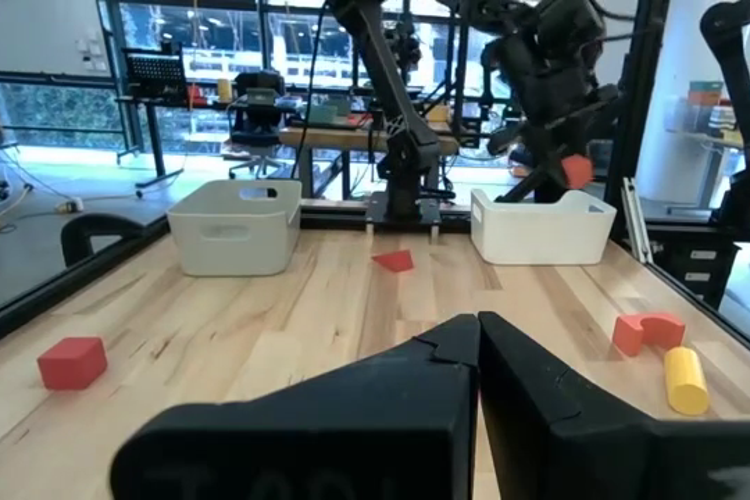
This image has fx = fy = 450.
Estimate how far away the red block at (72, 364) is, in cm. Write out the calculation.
Real size: about 4.1 cm
Edge pixels: (72, 338), (72, 389)
Apparent size = 389 - 338 = 51 px
Depth = focal length * real size / apparent size = 450 * 4.1 / 51 = 36.2 cm
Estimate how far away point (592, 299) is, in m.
0.56
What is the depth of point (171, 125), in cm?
421.7
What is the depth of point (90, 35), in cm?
395.6
